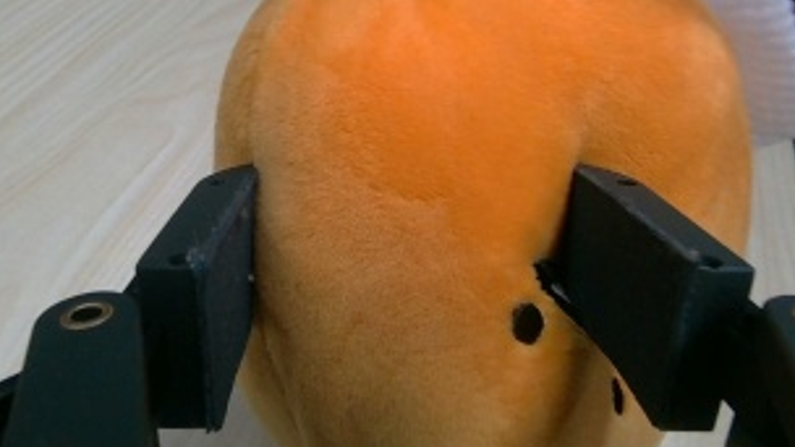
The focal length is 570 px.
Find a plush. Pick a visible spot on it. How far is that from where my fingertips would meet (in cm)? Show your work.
Where the fingertips would meet: pixel (414, 177), depth ≈ 11.2 cm
Plush: pixel (487, 48), depth ≈ 8.8 cm
Ahead = object depth − fingertip depth = 8.8 − 11.2 = -2.4 cm
Right of the fingertips ≈ 0.9 cm
Down from the fingertips ≈ -2.0 cm
Distance = √(ahead² + right² + down²) = √((-2.4)² + 0.9² + (-2.0)²) = 3.3 cm
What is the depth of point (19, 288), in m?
0.17
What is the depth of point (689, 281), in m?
0.07
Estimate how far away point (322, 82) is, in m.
0.09
